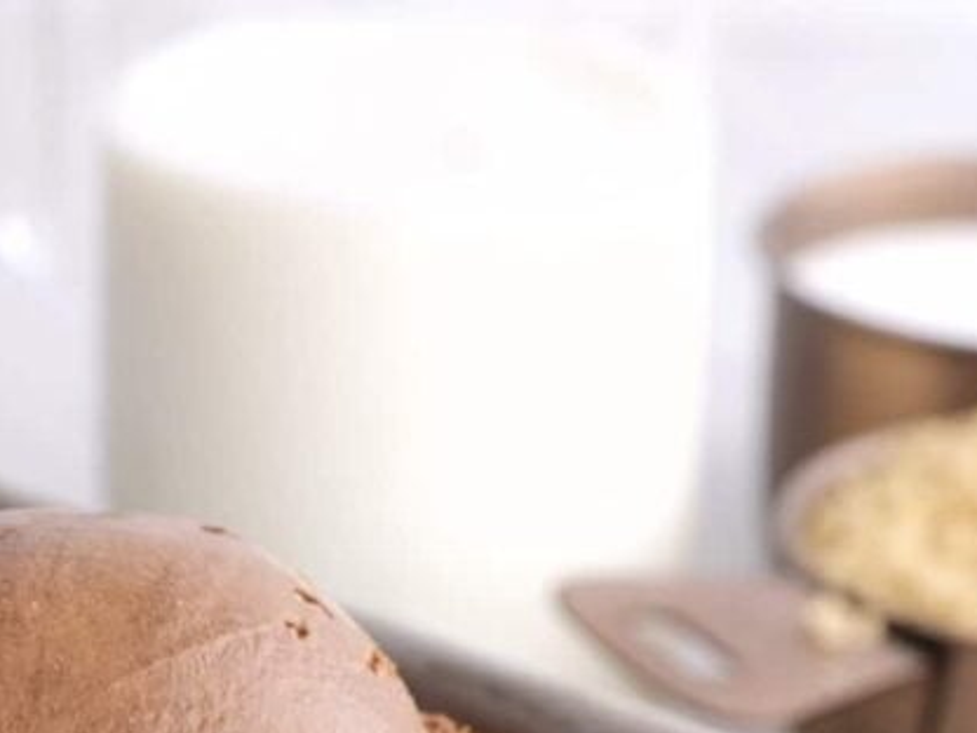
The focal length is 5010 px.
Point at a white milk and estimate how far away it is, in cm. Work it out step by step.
Position in the image: (414, 311)
Opposite edges: (137, 66), (686, 550)
Size in the image = √((686 − 137)² + (550 − 66)²) = 732 px
Real size ≈ 8.1 cm
Depth = focal length × real size / size in the image = 5010 × 8.1 / 732 = 55.4 cm
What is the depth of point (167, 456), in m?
0.56
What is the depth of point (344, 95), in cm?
56.1
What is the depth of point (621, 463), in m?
0.56
